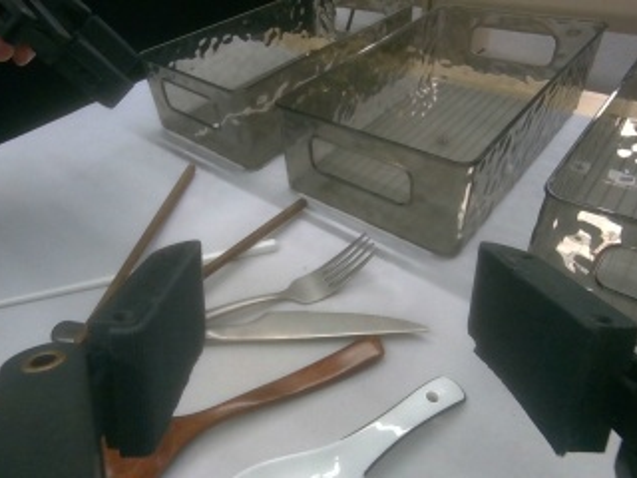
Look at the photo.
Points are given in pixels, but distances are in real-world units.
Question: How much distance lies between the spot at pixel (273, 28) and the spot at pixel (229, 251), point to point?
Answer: 342 millimeters

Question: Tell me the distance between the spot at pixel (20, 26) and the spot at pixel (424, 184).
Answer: 244 millimeters

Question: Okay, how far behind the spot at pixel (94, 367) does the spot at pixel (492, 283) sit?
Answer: 30 millimeters

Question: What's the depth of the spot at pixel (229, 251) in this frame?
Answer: 307 millimeters

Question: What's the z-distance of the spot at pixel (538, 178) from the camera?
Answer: 352 millimeters

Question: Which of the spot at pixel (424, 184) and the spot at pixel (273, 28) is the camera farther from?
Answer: The spot at pixel (273, 28)

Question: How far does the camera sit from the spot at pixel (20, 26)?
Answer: 226 millimeters

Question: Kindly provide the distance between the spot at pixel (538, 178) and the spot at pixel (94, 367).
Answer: 362 millimeters

